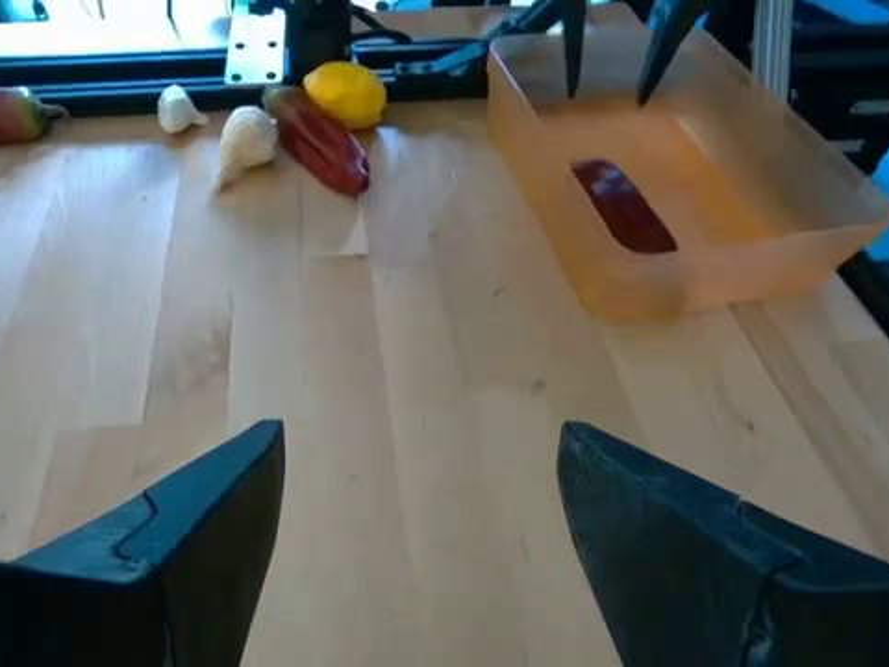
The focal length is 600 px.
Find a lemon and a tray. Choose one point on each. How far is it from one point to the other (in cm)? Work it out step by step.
Lemon: at (341, 84), depth: about 48.3 cm
Tray: at (769, 210), depth: about 44.8 cm
Offset in the image plane: about 34.2 cm
Depth offset = 48.3 - 44.8 = 3.5 cm
Total distance = sqrt(offset in the image plane^2 + depth offset^2) = sqrt(34.2^2 + 3.5^2) = 34.4 cm
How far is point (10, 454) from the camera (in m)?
0.325
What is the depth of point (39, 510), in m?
0.307
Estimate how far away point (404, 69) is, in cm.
52.6
